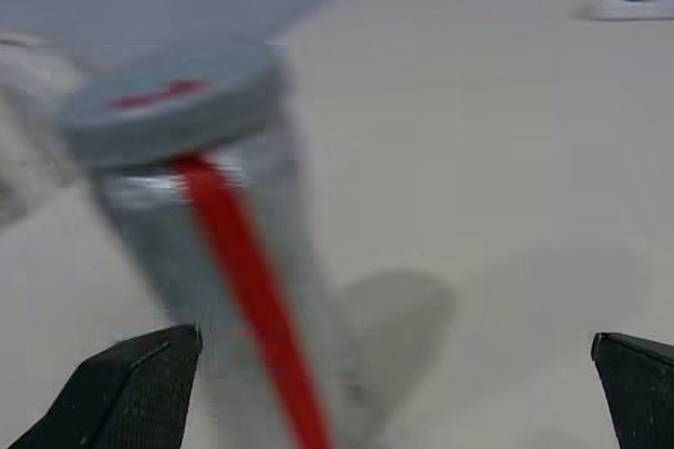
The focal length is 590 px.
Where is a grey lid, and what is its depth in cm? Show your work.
Position in the image: (176, 102)
Opposite edges: (61, 134), (281, 73)
Span in pixels = √((281 - 61)² + (134 - 73)²) = 228 px
Real span ≈ 4.5 cm
Distance = focal length × real span / span in pixels = 590 × 4.5 / 228 = 11.6 cm
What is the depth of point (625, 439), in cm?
9.3
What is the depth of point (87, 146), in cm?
11.3
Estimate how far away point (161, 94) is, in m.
0.115
